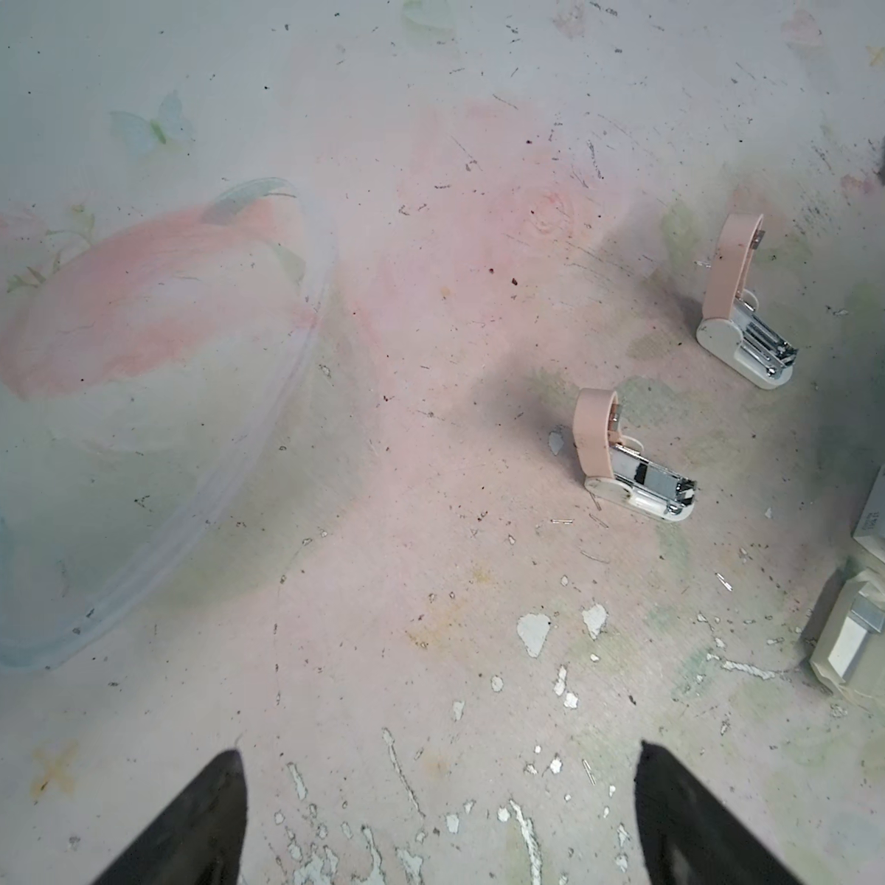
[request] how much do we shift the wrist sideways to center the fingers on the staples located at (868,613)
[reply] From here, 25.2 centimeters right.
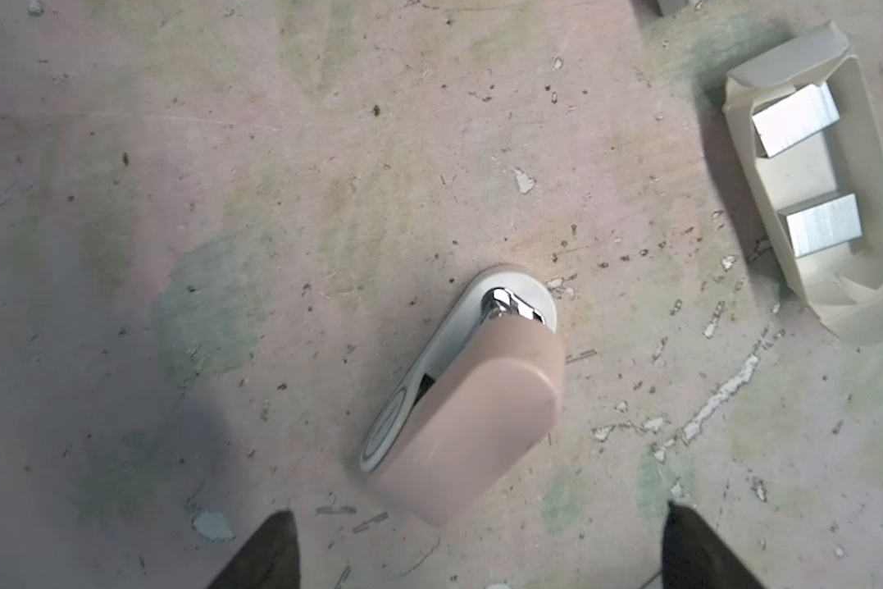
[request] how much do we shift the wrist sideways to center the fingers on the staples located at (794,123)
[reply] From here, 9.0 centimeters right.
